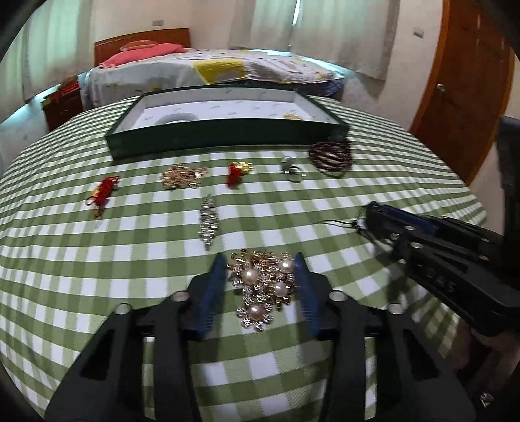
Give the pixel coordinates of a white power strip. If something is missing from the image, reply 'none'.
none
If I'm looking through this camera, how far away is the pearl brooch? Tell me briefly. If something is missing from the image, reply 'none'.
Around 113 mm.
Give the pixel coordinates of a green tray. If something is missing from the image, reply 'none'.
227,136
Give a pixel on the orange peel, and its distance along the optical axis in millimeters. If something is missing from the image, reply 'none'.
none
